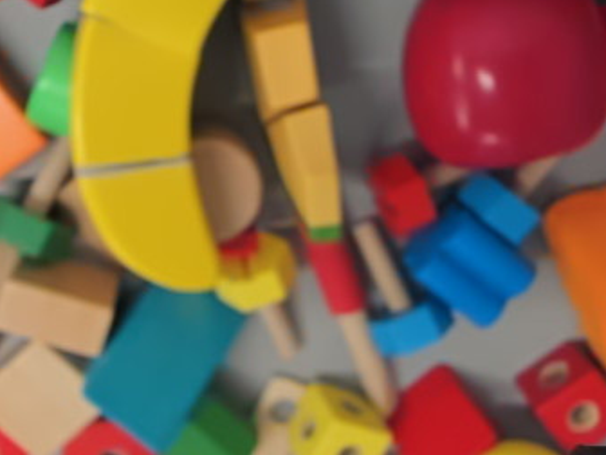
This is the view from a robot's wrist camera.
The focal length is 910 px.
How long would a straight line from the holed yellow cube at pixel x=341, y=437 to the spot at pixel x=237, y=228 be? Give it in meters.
Approximately 0.110 m.

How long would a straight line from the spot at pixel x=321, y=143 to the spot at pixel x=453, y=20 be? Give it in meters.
Approximately 0.063 m.

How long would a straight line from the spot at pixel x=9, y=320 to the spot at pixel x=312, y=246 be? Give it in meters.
Approximately 0.129 m.

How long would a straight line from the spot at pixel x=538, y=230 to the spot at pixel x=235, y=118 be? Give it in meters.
Approximately 0.146 m.

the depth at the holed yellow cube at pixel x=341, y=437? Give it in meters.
It's 0.402 m away.

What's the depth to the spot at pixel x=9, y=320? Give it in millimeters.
Estimated at 363 mm.

